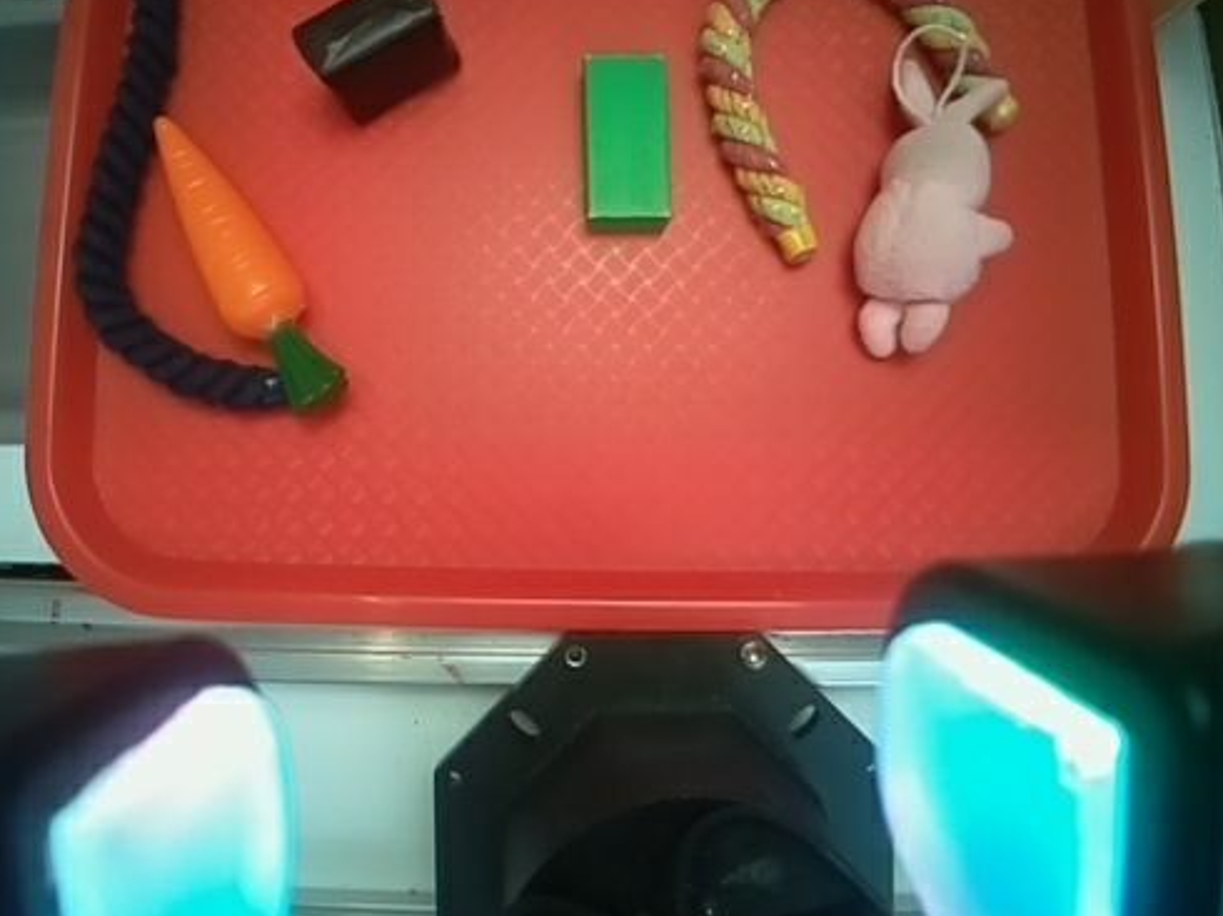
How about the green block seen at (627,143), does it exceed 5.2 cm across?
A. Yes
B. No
B
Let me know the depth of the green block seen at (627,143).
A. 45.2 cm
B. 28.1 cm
B
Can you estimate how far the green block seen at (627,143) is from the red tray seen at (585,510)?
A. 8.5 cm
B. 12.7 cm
B
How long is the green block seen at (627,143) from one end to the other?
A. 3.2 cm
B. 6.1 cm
B
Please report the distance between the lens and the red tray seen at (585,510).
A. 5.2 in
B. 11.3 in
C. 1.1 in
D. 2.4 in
B
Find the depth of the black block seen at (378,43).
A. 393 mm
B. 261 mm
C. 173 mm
B
